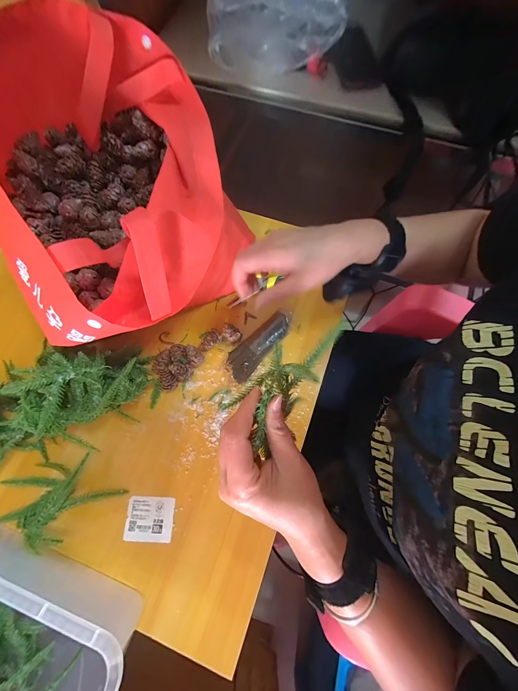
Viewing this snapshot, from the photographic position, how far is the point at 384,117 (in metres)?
0.458

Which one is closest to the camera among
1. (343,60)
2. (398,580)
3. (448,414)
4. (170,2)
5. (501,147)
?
(448,414)

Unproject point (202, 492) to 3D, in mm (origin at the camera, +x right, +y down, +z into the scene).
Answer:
(-72, 189, 329)

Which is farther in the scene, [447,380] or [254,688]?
[254,688]

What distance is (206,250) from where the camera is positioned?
29.9 centimetres

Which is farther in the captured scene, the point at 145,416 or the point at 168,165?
the point at 145,416

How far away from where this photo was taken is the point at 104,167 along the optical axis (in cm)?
36.8

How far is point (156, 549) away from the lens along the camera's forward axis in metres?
0.311

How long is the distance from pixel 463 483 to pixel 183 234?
1.071 feet

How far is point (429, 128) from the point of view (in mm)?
454

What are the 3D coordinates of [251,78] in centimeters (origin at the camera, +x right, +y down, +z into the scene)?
(-1.4, -49.7, 47.8)

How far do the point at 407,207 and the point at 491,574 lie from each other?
620mm

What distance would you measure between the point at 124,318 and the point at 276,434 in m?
0.221

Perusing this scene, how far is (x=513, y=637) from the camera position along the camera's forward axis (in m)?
0.130

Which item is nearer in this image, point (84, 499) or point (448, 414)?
point (448, 414)

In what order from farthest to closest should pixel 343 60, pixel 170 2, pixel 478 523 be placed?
pixel 170 2, pixel 343 60, pixel 478 523

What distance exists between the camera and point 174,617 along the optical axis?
28.7cm

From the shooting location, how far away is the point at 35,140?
34.4 centimetres

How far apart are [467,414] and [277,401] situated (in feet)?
0.462

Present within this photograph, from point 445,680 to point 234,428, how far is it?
0.252 m

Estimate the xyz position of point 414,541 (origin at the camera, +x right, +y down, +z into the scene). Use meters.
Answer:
(0.113, 0.143, 0.187)

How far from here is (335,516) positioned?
14.89 inches

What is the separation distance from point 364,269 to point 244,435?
0.225 m
